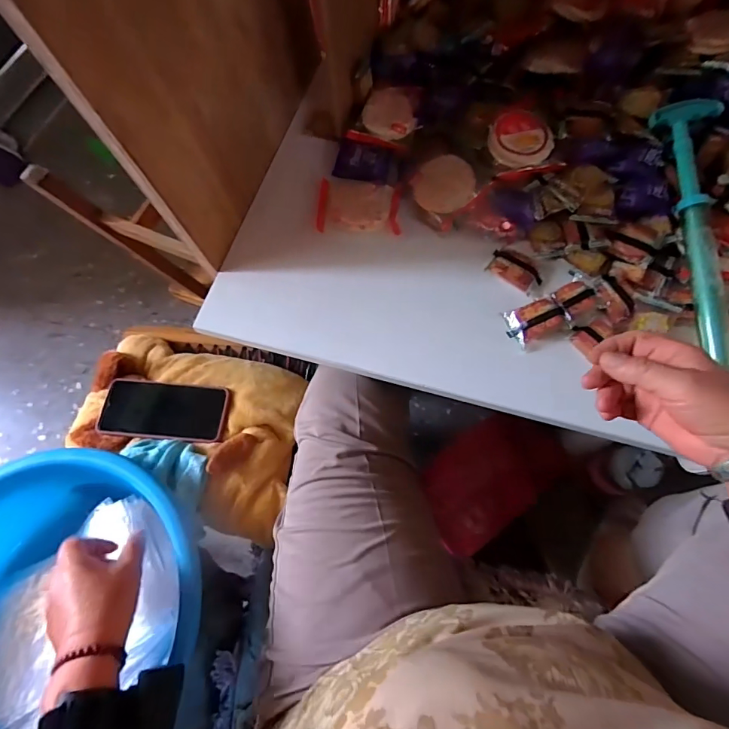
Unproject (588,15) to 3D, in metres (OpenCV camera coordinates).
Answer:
(0.300, -0.467, 0.575)

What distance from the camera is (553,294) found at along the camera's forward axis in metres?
0.509

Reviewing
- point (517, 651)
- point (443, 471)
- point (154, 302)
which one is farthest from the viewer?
point (154, 302)

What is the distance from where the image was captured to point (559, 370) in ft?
1.649

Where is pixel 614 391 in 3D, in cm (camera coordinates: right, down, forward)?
(22.6, 2.4, 38.9)

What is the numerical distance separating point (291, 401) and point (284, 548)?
0.201m

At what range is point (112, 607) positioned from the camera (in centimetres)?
37.1

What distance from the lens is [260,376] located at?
600 mm

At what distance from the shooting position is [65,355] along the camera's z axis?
1024 millimetres

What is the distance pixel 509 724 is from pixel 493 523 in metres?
0.549

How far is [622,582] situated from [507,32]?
2.655ft

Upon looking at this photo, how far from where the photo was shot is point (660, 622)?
0.424m

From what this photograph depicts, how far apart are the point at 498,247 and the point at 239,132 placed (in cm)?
36.6

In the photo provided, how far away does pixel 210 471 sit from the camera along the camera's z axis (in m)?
0.506

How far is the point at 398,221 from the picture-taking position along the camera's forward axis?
58.3cm

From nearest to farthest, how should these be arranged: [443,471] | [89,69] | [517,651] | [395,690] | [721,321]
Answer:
[395,690] → [517,651] → [89,69] → [721,321] → [443,471]

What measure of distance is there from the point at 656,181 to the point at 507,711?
1.878ft

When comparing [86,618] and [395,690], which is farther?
[86,618]

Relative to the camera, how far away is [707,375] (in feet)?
1.111

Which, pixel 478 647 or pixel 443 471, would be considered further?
pixel 443 471

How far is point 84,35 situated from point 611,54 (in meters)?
0.620

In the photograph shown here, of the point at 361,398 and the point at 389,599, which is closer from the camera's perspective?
the point at 389,599

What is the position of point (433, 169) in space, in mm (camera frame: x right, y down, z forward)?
(92, -260, 574)
